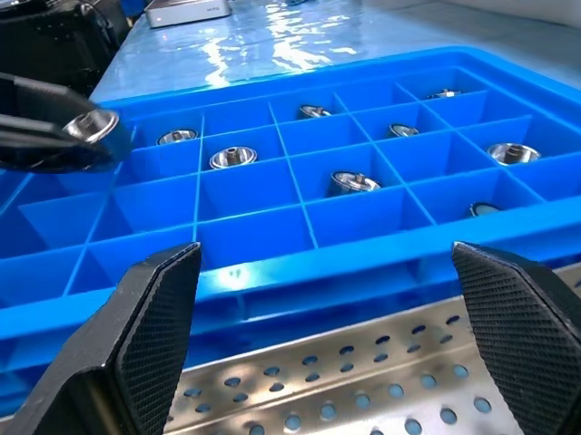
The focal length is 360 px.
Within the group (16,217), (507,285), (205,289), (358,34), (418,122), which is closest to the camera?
(507,285)

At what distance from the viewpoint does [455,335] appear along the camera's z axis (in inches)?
6.13

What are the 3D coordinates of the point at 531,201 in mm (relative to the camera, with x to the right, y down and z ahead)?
(117, -9, 168)

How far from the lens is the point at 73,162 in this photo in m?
0.179

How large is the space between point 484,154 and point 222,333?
170mm

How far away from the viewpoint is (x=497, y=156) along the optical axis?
0.717ft

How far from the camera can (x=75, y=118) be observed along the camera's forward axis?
19.8cm

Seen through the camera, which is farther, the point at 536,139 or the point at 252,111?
the point at 252,111

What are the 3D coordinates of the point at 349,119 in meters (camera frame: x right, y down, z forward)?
(0.047, -0.073, 0.259)

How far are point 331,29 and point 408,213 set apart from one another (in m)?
0.600

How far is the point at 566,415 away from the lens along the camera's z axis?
0.210 ft

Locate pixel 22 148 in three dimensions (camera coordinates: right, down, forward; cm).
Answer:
(-12.0, -3.3, 16.2)

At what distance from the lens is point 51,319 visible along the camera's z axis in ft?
0.407

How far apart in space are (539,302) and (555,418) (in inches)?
0.81

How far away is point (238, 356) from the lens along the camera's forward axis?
12.7 centimetres

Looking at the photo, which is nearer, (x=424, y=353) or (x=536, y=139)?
(x=424, y=353)

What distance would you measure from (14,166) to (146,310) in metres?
0.150

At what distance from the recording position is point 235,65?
562 millimetres

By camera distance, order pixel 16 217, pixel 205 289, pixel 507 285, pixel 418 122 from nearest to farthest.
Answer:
pixel 507 285 < pixel 205 289 < pixel 16 217 < pixel 418 122

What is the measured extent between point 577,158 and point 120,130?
0.248 meters

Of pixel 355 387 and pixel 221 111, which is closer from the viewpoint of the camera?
pixel 355 387

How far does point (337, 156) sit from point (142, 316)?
17.8 centimetres

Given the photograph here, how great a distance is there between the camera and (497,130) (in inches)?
9.07
